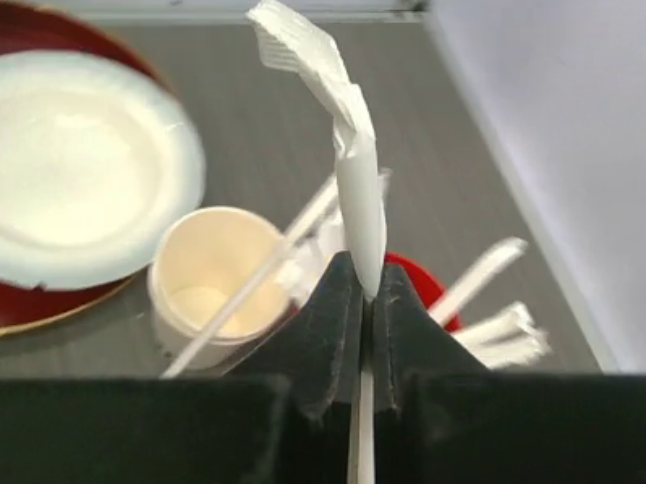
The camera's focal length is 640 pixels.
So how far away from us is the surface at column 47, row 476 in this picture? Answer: Roughly 0.033 m.
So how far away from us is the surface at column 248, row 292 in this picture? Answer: Roughly 0.401 m.
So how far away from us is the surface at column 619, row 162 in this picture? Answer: Roughly 0.616 m.
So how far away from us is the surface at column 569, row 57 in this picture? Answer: Roughly 0.645 m.
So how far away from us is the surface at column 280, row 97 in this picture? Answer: Roughly 0.647 m.
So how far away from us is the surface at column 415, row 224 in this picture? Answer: Roughly 0.632 m.
